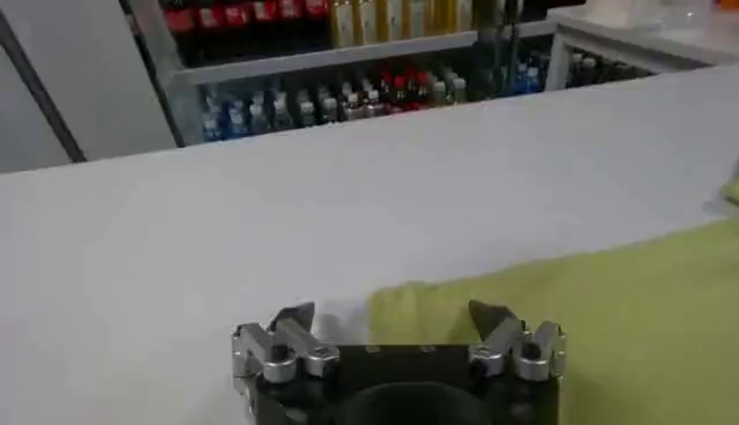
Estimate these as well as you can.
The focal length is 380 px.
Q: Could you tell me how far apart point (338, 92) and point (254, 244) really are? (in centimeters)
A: 107.4 centimeters
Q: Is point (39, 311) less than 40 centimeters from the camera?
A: yes
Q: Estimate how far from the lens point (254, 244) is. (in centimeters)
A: 30.5 centimeters
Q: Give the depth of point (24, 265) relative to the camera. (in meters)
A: 0.306 meters
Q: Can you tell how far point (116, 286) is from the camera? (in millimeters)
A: 278 millimeters
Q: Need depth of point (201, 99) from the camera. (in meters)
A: 1.292 meters
